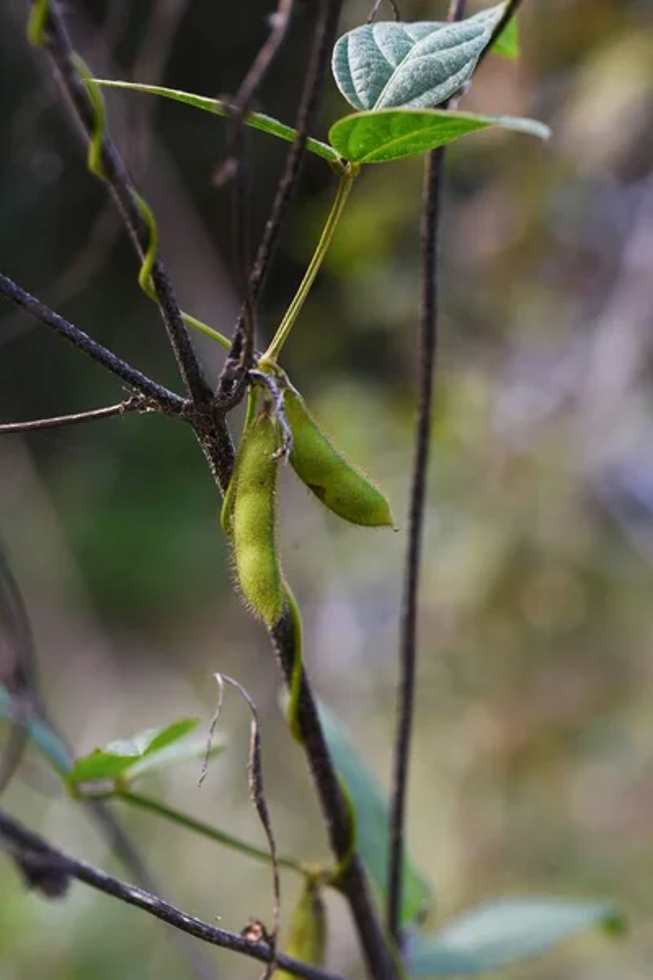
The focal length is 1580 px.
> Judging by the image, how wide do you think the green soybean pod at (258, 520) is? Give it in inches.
0.2 in
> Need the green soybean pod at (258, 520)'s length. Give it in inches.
1.1 in
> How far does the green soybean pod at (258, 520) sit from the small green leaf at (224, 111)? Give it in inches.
2.0 in
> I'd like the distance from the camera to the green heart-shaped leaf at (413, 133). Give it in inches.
7.8 in
